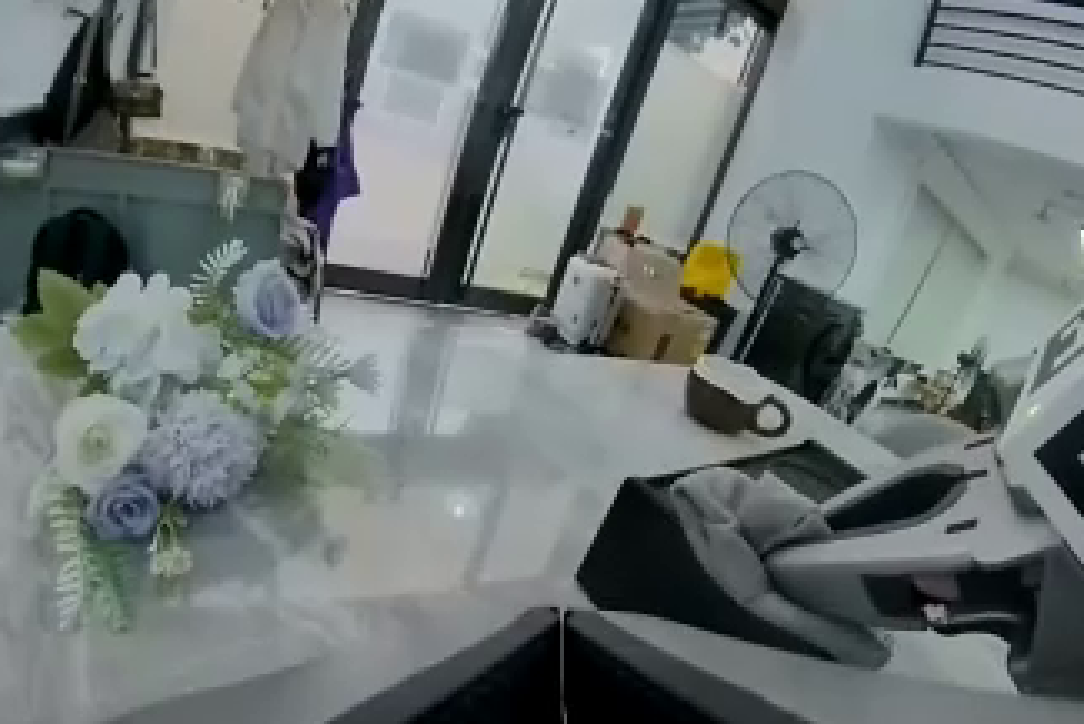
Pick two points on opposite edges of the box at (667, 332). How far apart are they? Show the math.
Physical size ≈ 57.0 cm
Endpoints: (614, 322), (709, 341)
Size in pixels = √((709 - 614)² + (341 - 322)²) = 97 px
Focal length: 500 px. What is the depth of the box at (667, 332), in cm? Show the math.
Depth = focal length × physical size / size in pixels = 500 × 57.0 / 97 = 293.8 cm
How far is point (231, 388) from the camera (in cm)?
24.2
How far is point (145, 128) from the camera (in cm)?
174.3
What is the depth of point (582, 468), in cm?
41.5
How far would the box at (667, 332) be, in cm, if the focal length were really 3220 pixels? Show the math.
Depth = focal length × physical size / size in pixels = 3220 × 57.0 / 97 = 1892.2 cm
